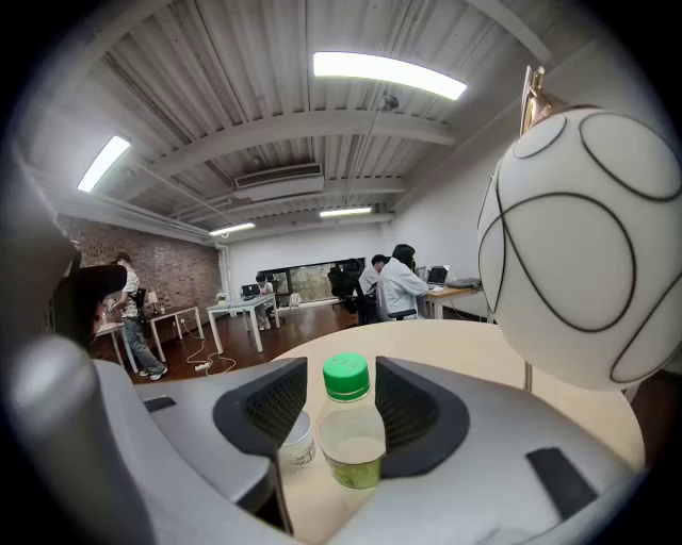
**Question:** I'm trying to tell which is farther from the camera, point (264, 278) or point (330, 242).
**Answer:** point (330, 242)

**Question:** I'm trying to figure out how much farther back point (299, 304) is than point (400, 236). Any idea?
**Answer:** approx. 0.90 m

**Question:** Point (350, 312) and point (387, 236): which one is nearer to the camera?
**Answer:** point (350, 312)

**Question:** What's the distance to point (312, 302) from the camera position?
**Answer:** approx. 5.19 m

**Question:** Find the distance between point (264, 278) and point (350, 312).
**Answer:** approx. 2.03 m

